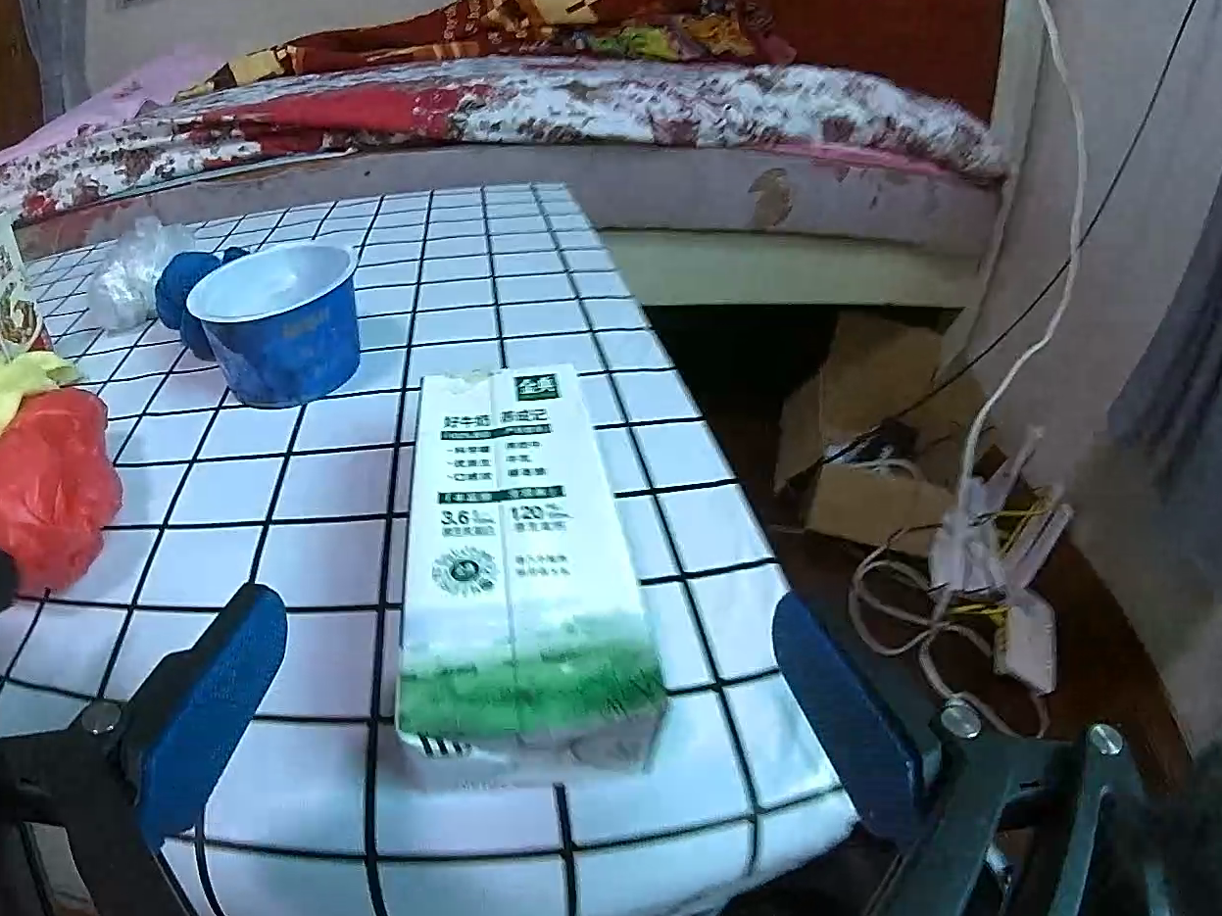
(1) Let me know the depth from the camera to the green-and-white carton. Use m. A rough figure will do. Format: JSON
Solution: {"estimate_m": 0.13}
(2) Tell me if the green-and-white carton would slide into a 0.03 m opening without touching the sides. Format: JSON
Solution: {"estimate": false}
